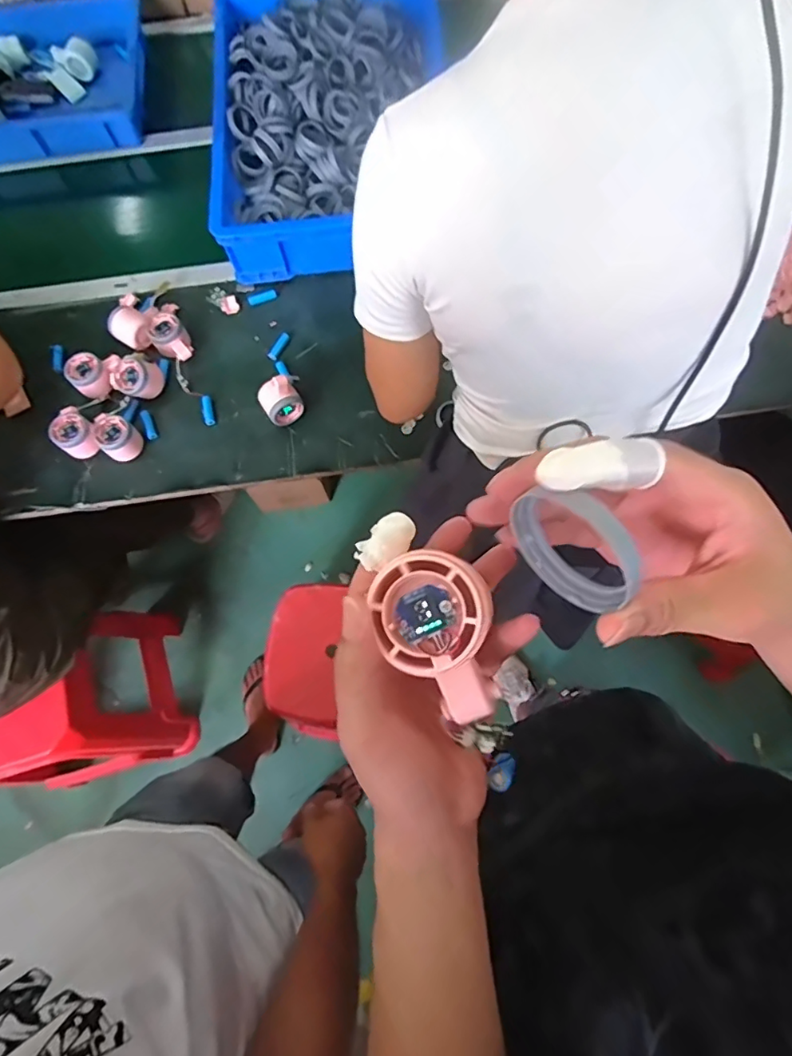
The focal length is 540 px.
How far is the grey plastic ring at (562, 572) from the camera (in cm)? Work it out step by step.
Edge pixels: (527, 491), (627, 604)
Actual size ~ 6.1 cm
Apparent size = sqrt((627 - 527)**2 + (604 - 491)**2) = 151 px
Depth = focal length * actual size / apparent size = 540 * 6.1 / 151 = 21.8 cm
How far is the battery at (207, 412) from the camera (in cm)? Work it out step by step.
Edge pixels: (205, 394), (211, 427)
Actual size ~ 5.5 cm
Apparent size = sqrt((211 - 205)**2 + (427 - 394)**2) = 34 px
Depth = focal length * actual size / apparent size = 540 * 5.5 / 34 = 87.4 cm
